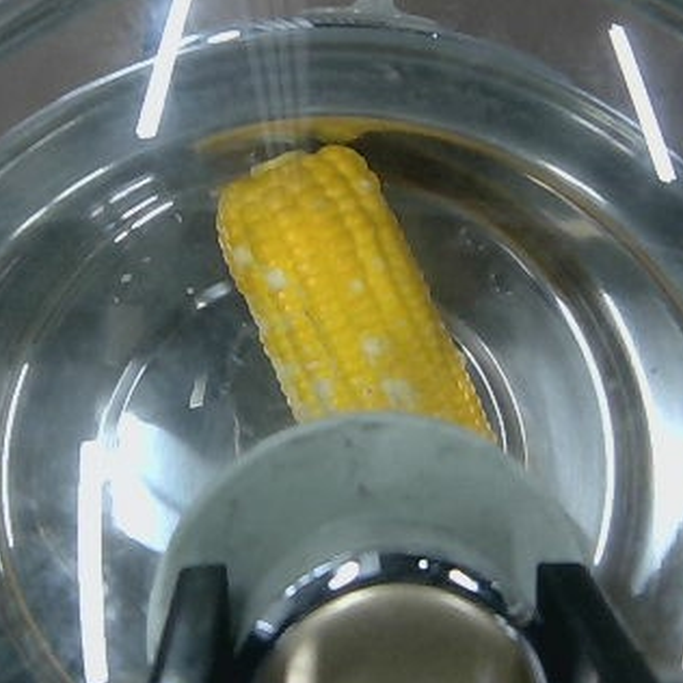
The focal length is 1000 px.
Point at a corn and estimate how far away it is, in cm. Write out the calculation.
Pixel: (325, 269)
Opposite edges: (265, 351), (423, 281)
Span in pixels = √((423 − 265)² + (351 − 281)²) = 173 px
Actual span ≈ 4.6 cm
Depth = focal length × actual span ÷ span in pixels = 1000 × 4.6 ÷ 173 = 26.6 cm
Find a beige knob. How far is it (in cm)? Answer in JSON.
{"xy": [396, 679], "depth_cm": 13.1}
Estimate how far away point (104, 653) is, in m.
0.265
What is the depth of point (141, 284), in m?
0.286
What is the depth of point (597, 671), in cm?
12.5
